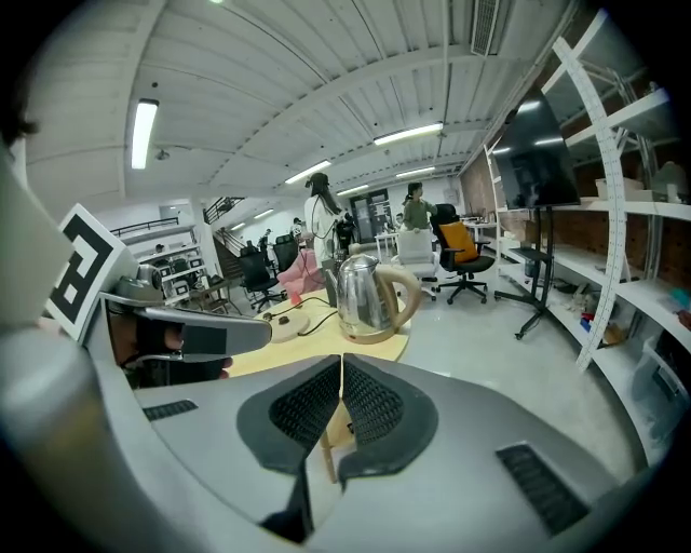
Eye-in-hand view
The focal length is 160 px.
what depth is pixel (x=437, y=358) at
102.6cm
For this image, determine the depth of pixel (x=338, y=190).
519.9cm
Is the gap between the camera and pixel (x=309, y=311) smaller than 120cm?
Yes
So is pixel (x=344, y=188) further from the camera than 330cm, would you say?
Yes
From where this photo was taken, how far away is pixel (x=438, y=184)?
453.9cm
